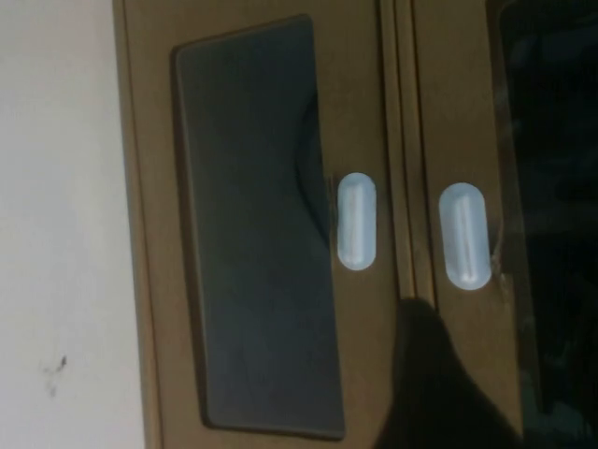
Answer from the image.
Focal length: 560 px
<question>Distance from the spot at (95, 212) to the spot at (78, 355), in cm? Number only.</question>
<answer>6.7</answer>
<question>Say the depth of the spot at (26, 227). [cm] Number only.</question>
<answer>24.1</answer>
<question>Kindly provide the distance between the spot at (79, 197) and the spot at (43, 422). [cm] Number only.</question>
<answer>10.0</answer>
